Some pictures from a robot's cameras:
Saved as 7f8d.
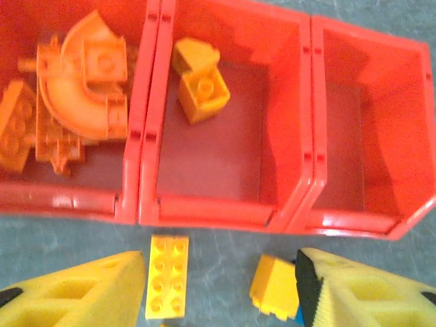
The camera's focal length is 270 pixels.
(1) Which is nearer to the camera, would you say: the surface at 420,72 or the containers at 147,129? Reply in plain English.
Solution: the containers at 147,129
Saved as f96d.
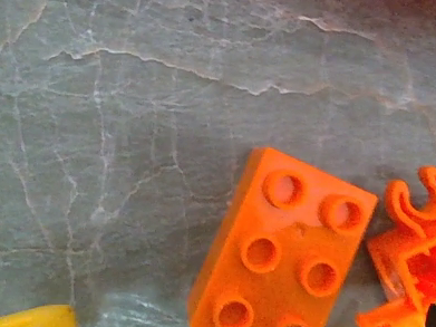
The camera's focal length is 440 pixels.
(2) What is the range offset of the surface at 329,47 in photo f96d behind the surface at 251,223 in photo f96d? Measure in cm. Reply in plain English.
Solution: The surface at 329,47 in photo f96d sits 2.1 cm further back.
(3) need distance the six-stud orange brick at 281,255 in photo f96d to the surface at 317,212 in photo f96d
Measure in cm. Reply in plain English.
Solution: Around 1.4 cm, point to point.
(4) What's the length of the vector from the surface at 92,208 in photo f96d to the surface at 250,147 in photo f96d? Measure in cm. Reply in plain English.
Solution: 4.6 cm or so.
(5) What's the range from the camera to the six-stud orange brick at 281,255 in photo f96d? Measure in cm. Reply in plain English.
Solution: It's roughly 10.5 cm from the lens.
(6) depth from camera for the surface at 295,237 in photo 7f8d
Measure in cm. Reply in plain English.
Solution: Maybe 26.4 cm.
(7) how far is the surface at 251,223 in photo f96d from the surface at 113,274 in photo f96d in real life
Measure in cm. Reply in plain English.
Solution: They're about 4.3 cm apart.
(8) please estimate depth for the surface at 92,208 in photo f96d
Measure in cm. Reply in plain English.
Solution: The camera is 12.0 cm from the surface at 92,208 in photo f96d.
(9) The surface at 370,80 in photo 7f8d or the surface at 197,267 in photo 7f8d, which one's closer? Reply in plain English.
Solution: the surface at 197,267 in photo 7f8d
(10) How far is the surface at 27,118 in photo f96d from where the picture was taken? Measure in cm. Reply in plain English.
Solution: Maybe 11.8 cm.
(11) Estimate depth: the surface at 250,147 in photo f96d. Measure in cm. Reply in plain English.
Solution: Maybe 12.4 cm.
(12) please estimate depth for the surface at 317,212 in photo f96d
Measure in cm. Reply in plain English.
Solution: Roughly 10.6 cm from the viewpoint.
